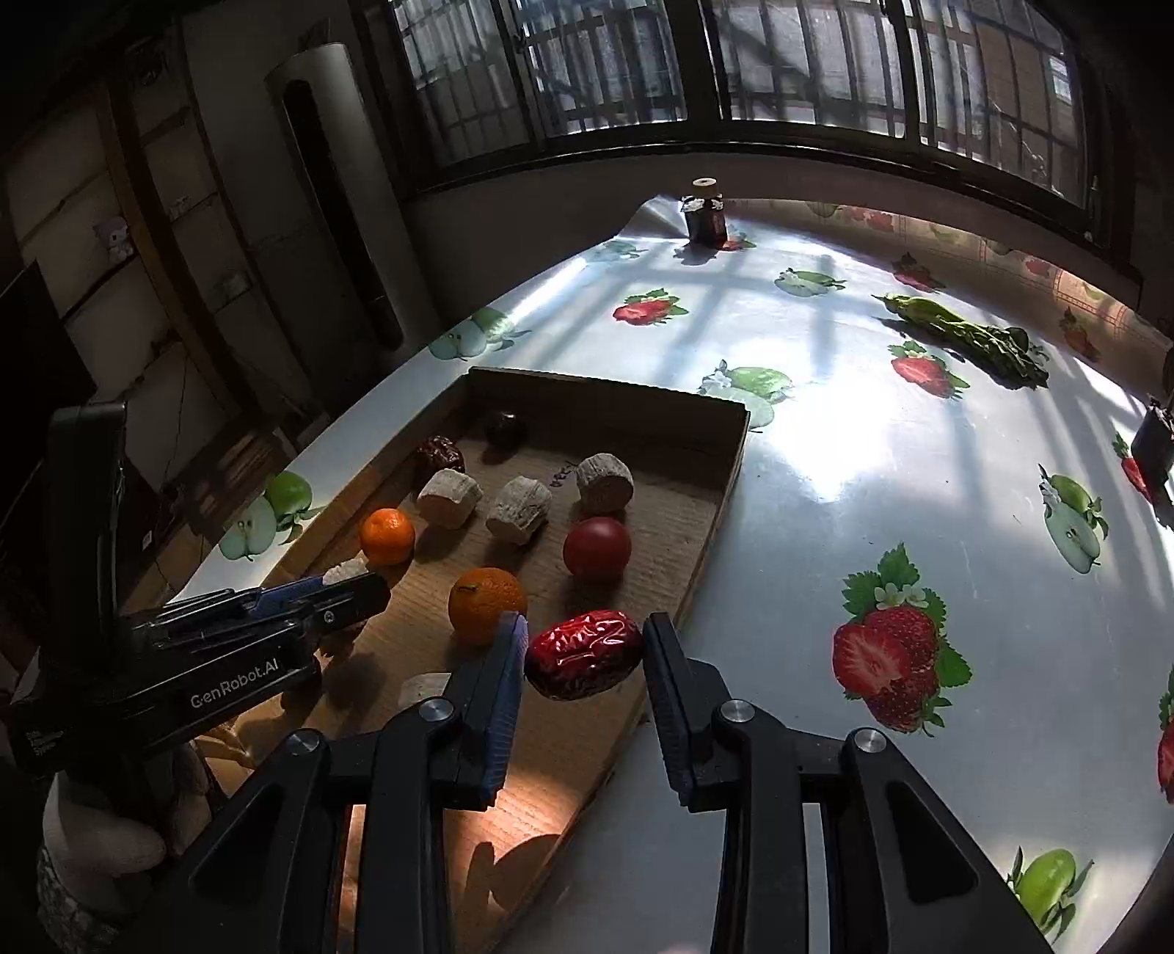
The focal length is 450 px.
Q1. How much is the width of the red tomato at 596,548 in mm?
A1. ~30 mm

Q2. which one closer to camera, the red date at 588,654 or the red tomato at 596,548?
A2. the red date

